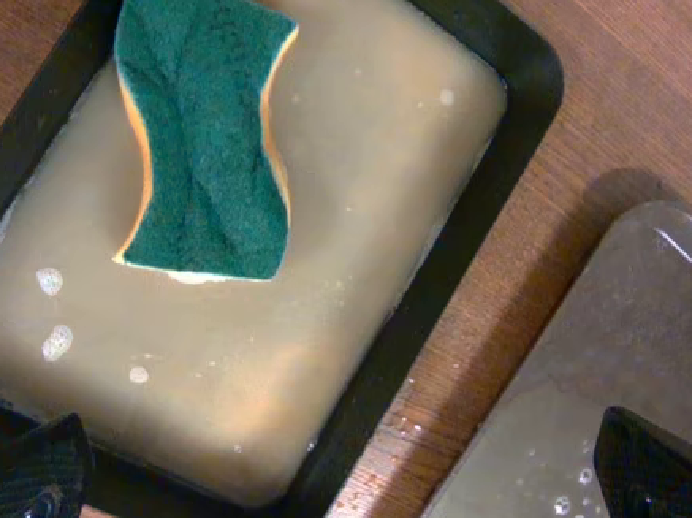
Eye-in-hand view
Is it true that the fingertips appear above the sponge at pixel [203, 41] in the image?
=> no
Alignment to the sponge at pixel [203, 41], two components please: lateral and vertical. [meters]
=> 0.056 left, then 0.060 up
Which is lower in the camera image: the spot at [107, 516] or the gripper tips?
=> the spot at [107, 516]
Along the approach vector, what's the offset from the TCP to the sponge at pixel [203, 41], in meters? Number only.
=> 0.147
